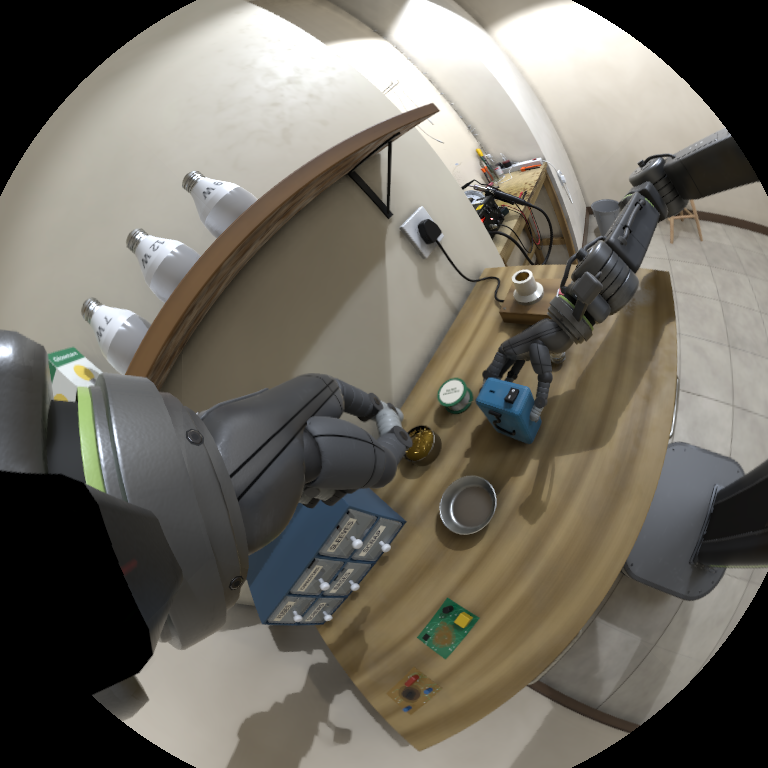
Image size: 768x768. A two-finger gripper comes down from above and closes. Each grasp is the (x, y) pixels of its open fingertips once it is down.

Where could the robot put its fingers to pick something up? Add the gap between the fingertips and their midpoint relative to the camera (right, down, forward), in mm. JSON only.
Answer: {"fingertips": [[455, 637], [475, 600]], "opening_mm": 61, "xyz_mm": [101, 292, 213]}

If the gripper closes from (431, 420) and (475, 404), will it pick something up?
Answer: No

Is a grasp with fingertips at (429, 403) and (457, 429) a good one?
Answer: No

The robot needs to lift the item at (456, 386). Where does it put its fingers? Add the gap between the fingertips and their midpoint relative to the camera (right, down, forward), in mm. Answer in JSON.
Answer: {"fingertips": [[441, 413], [473, 384]], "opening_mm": 73, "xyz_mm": [125, 25, 423]}

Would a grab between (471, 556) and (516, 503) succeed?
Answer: No

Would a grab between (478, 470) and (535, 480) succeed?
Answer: No

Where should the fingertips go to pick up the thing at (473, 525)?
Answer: [[453, 534], [500, 487]]

